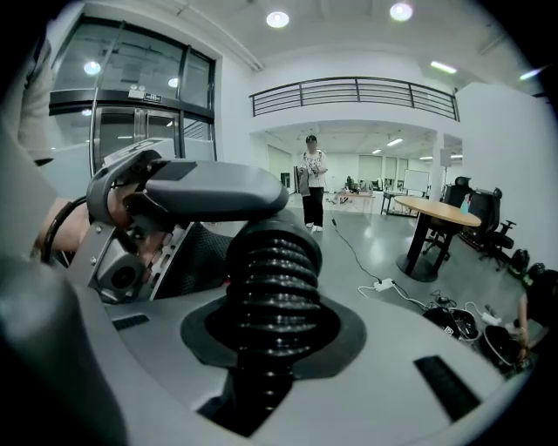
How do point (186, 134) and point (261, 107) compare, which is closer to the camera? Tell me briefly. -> point (186, 134)
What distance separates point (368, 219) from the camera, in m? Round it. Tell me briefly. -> Close to 2.8 meters.
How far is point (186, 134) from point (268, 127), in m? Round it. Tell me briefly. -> About 2.3 meters, straight-line.
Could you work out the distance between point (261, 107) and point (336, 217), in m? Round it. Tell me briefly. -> roughly 4.0 meters
